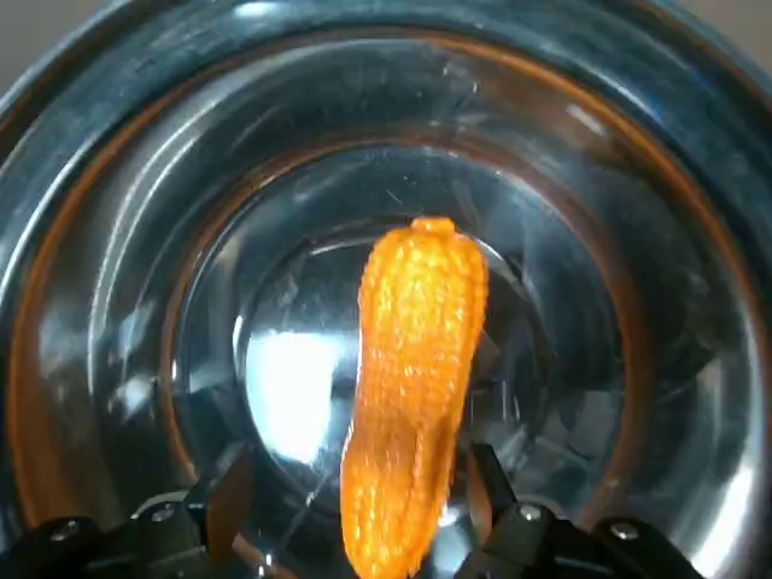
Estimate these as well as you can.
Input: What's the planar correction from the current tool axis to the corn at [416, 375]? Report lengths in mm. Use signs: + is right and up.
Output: [+19, +24]
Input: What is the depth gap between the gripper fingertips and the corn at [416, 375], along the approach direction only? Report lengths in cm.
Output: 1.0
